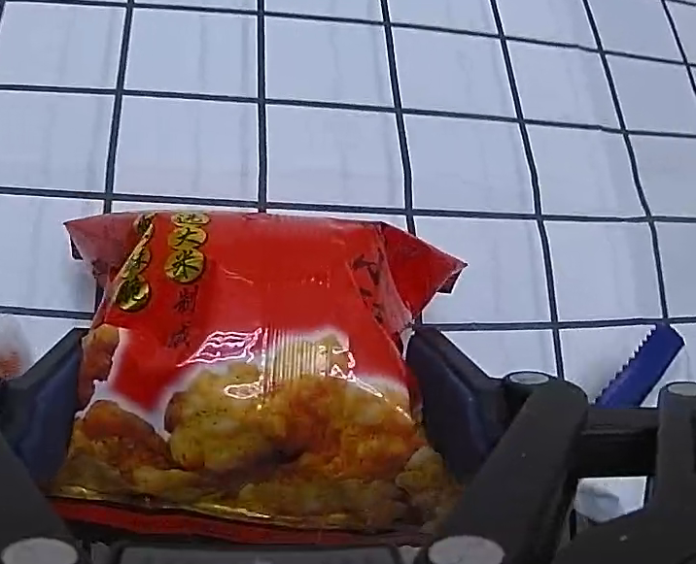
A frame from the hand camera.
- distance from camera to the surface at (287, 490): 12.1 cm
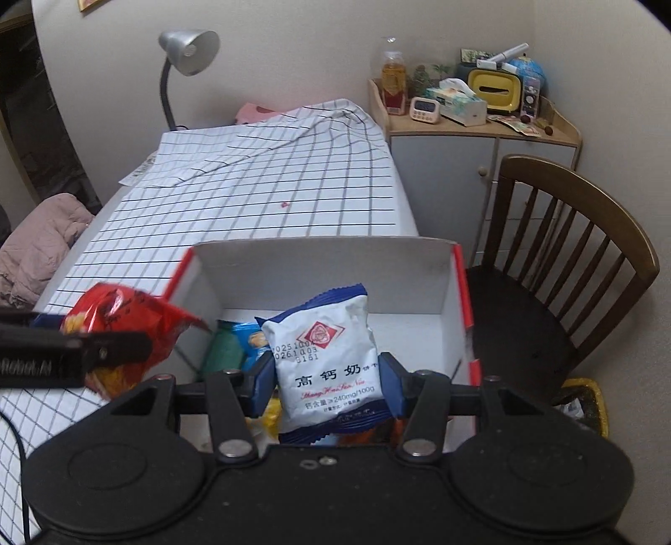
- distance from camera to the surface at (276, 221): 51.1 cm
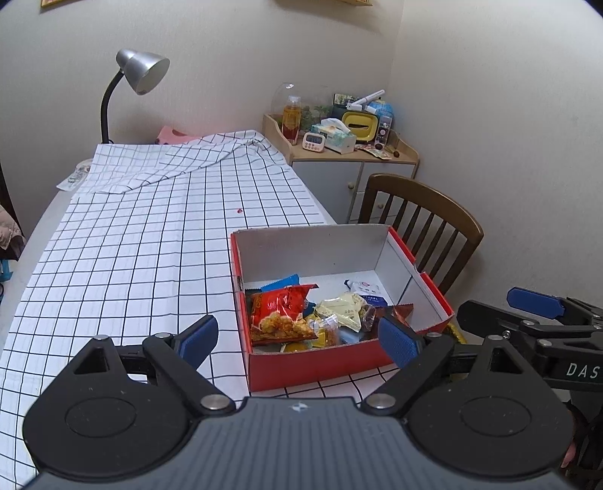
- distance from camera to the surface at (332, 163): 96.3 cm
